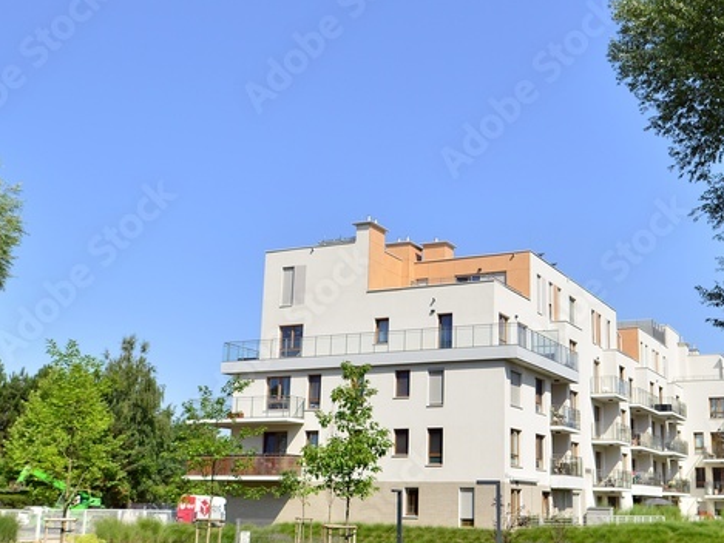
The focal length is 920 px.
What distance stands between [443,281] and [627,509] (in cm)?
1655

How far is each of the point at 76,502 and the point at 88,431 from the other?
3.39 m

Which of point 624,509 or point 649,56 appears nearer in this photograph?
point 649,56

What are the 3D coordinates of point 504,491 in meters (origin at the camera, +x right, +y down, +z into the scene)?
(6.35, 9.76, 40.63)

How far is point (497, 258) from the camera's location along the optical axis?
1894 inches

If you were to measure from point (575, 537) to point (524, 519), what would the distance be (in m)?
7.94

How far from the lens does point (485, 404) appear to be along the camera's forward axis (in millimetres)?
41227

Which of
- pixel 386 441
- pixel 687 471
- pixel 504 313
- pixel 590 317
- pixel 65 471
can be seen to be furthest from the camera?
pixel 687 471

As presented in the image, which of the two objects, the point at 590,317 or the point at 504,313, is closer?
the point at 504,313

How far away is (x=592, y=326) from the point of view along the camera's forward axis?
54.1 meters

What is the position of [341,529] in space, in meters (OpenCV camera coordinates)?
(-0.42, 5.80, 20.80)

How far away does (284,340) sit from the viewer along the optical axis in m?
47.5

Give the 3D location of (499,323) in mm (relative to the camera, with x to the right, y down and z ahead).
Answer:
(6470, 2418, 42655)

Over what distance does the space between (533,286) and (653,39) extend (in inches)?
1144

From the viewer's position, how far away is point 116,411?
58.2 m

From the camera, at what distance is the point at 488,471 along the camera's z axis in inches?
1590

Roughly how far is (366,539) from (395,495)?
15.3 feet

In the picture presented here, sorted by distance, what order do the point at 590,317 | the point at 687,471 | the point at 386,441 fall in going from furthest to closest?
1. the point at 687,471
2. the point at 590,317
3. the point at 386,441

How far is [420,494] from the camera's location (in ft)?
136

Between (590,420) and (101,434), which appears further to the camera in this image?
(590,420)

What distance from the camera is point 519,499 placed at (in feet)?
137

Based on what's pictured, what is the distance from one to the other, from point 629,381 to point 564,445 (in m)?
9.18

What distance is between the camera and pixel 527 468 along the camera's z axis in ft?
139
